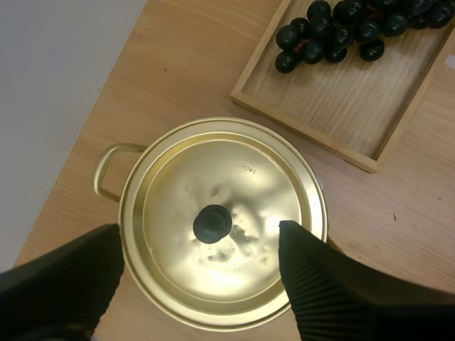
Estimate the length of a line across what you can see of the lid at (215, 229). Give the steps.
Actual size ≈ 17.2 cm
Opposite edges: (168, 315), (270, 130)
Size in the image = √((270 − 168)² + (315 − 130)²) = 211 px
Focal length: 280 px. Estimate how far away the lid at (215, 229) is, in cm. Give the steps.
Distance = focal length × actual size / size in the image = 280 × 17.2 / 211 = 22.8 cm
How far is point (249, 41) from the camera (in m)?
0.297
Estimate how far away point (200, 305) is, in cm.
22.6
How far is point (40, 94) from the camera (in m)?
0.331
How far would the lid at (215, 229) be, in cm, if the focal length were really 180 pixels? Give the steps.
Distance = focal length × actual size / size in the image = 180 × 17.2 / 211 = 14.7 cm
